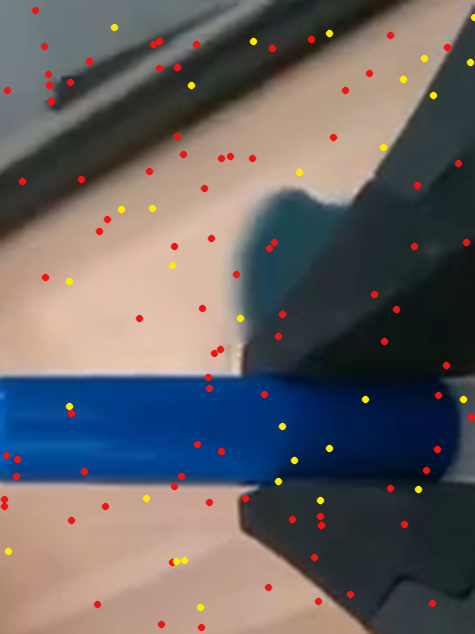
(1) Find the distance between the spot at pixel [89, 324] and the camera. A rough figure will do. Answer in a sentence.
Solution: The camera is separated from the spot at pixel [89, 324] by 41 cm.
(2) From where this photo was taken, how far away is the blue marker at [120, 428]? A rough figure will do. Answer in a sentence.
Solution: The photo places the blue marker at [120, 428] at a depth of 9 cm.
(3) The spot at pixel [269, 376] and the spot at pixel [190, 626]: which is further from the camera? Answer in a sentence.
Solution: Of the spot at pixel [269, 376] and the spot at pixel [190, 626], the more remote from the camera is the spot at pixel [190, 626].
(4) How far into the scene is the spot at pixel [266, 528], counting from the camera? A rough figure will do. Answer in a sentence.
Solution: In camera coordinates, the spot at pixel [266, 528] has a depth of 10 cm.
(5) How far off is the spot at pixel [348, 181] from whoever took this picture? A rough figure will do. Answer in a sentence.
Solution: The spot at pixel [348, 181] appears at a camera distance of 38 cm.
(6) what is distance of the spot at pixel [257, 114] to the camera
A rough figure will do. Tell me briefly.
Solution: The spot at pixel [257, 114] sits 41 cm from the camera.
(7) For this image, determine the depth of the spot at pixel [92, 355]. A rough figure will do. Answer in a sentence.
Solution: The range from the camera to the spot at pixel [92, 355] is 41 cm.
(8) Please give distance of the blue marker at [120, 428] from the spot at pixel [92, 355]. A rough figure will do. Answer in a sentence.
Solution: The spot at pixel [92, 355] lies at a distance from the blue marker at [120, 428] of about 32 cm.
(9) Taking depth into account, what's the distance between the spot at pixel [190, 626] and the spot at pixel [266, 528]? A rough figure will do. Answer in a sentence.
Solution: distance from the spot at pixel [190, 626] to the spot at pixel [266, 528] is roughly 29 cm
